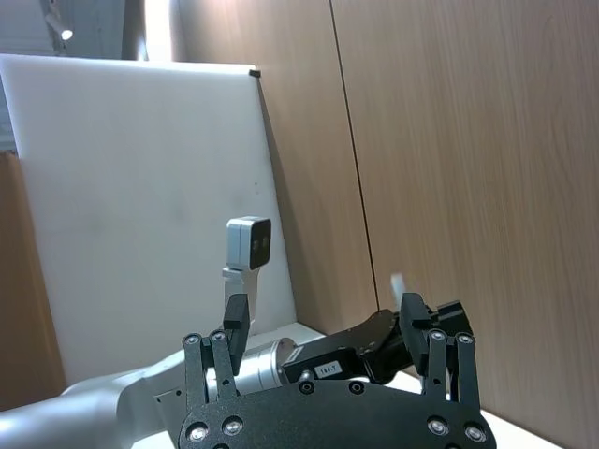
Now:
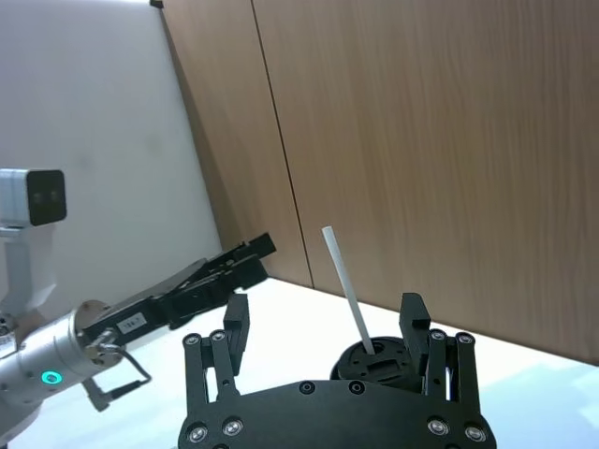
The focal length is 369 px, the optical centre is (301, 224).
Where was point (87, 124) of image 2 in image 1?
[184, 180]
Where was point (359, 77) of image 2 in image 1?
[449, 152]
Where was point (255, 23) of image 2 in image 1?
[345, 95]
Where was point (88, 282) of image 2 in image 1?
[167, 326]
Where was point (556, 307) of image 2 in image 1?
out of view
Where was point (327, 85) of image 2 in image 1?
[413, 157]
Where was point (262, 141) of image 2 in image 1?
[343, 205]
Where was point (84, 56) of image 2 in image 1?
[189, 120]
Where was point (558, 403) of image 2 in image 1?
out of view
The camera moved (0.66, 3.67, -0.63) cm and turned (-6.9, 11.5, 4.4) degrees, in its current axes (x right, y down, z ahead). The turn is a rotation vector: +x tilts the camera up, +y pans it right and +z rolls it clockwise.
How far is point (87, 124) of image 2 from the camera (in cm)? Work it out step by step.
Same point in image 1: (184, 180)
Lens distortion: small
Corrected for the turn = (184, 180) rotated by (6.9, -11.5, -4.4) degrees = (87, 141)
Disparity in y = 141 - 124 = 17 px
Pixels from centre = 141 - 224 = -83 px
Depth = (focal length × move down - pixels from centre × move ahead) / disparity = (369 × 3.67 - (-83) × (-0.63)) / 17 = (1354.23 - 52.29) / 17 = 1301.94 / 17 = 76.6 cm
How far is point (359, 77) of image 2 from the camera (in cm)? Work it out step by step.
Same point in image 1: (449, 152)
Lens distortion: small
Corrected for the turn = (449, 152) rotated by (6.9, -11.5, -4.4) degrees = (364, 102)
Disparity in y = 102 - 77 = 25 px
Pixels from centre = 102 - 224 = -122 px
Depth = (focal length × move down - pixels from centre × move ahead) / disparity = (369 × 3.67 - (-122) × (-0.63)) / 25 = (1354.23 - 76.86) / 25 = 1277.37 / 25 = 51.1 cm
